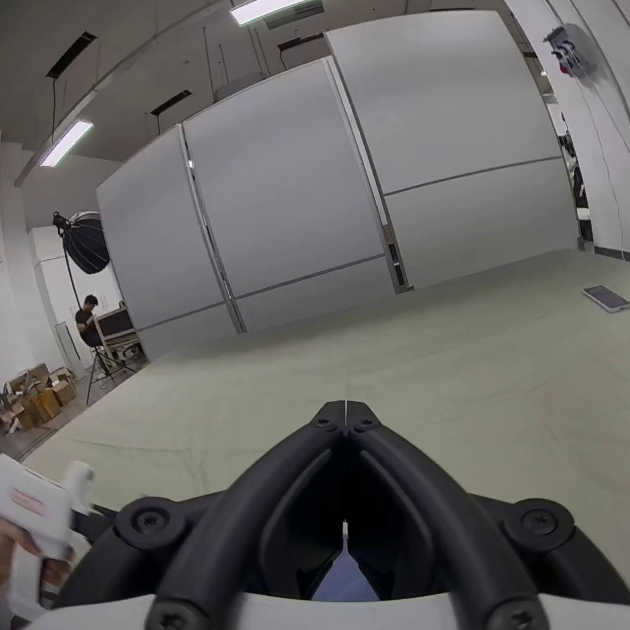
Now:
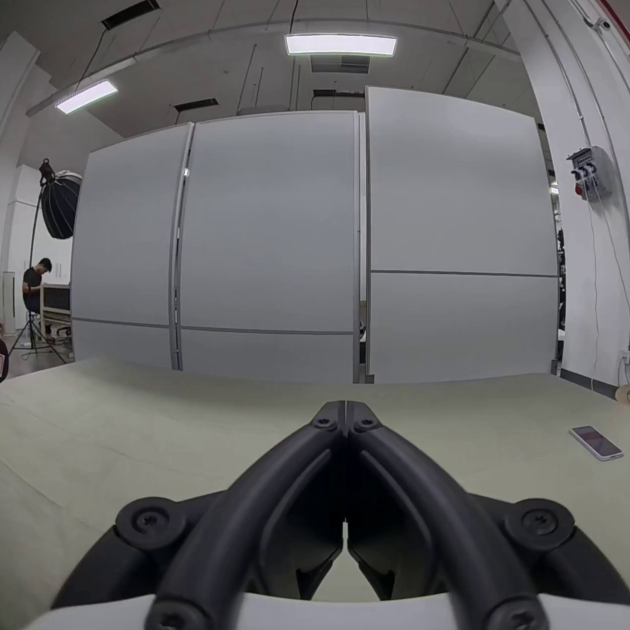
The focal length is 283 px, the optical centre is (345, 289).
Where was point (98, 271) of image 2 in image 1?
[146, 281]
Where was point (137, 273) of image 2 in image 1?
[182, 268]
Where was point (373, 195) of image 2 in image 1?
[365, 128]
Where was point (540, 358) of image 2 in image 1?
[562, 236]
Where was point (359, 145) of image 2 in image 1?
[336, 87]
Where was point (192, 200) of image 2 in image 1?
[206, 188]
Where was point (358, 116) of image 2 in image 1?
[327, 62]
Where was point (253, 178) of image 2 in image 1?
[253, 150]
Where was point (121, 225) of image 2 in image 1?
[151, 234]
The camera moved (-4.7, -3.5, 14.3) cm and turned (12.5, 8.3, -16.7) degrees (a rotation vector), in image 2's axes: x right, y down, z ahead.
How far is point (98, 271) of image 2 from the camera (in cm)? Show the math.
Same point in image 1: (146, 281)
Lens distortion: too large to triangulate
Estimated depth ≈ 135.0 cm
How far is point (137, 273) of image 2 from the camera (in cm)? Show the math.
Same point in image 1: (182, 268)
Lens distortion: too large to triangulate
Estimated depth ≈ 135.6 cm
